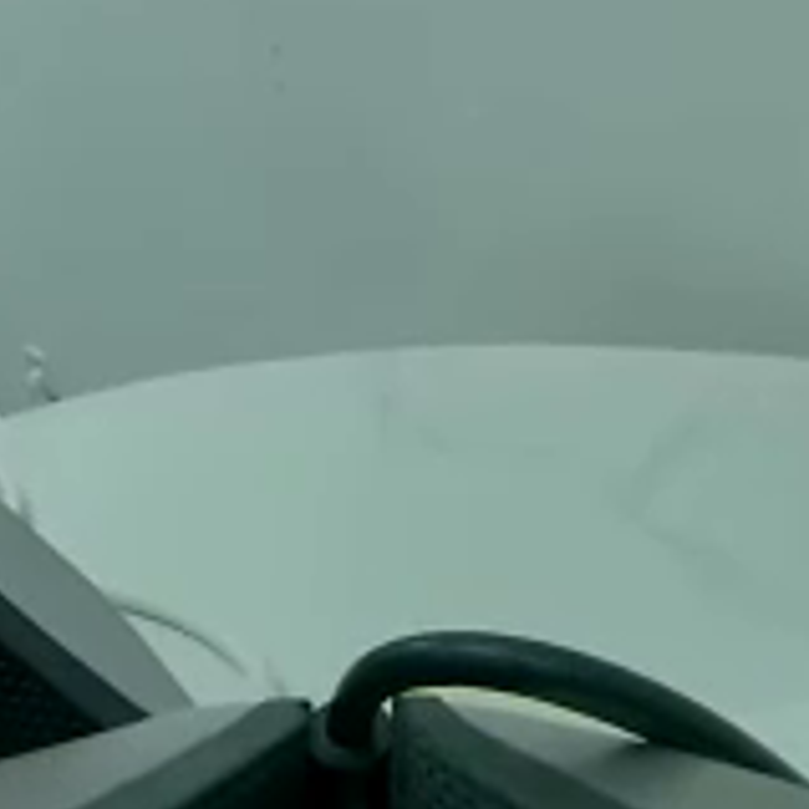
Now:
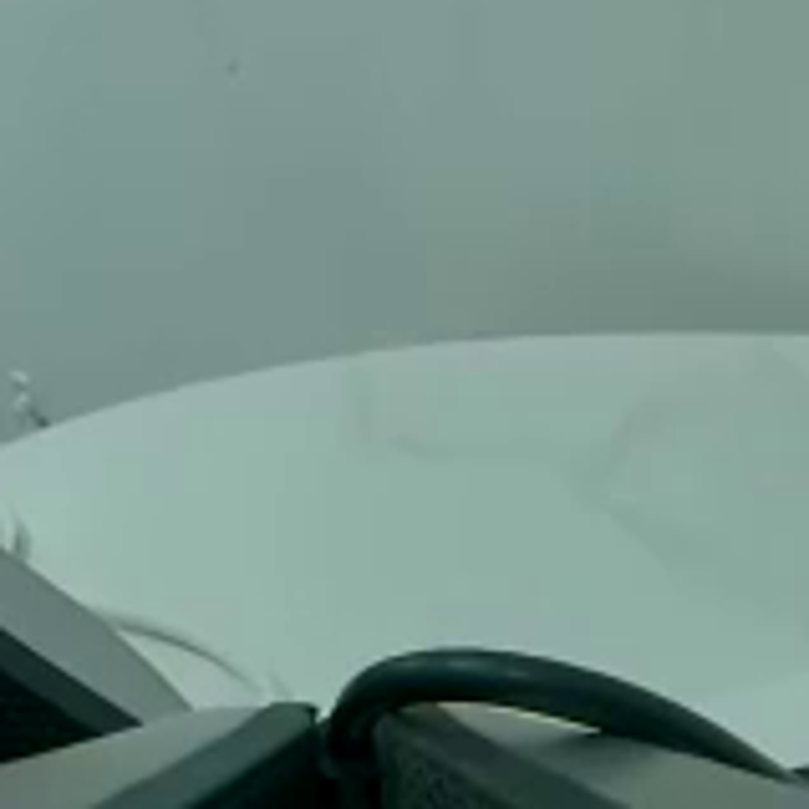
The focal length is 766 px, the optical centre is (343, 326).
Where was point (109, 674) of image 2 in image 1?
[109, 656]
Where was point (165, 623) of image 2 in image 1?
[171, 609]
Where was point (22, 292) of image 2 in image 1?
[44, 266]
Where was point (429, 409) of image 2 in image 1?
[454, 410]
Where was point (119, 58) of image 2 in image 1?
[160, 37]
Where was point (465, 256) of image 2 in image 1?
[497, 260]
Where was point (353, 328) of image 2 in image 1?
[377, 324]
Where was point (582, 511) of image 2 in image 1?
[607, 523]
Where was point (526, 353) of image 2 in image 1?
[555, 361]
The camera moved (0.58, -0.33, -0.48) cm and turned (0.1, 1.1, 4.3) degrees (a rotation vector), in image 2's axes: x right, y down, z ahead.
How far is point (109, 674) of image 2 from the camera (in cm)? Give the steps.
Same point in image 1: (109, 656)
Lens distortion: too large to triangulate
Depth by eye ≈ 11.8 cm
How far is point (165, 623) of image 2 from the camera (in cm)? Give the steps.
Same point in image 1: (171, 609)
Lens distortion: too large to triangulate
Depth by eye ≈ 23.4 cm
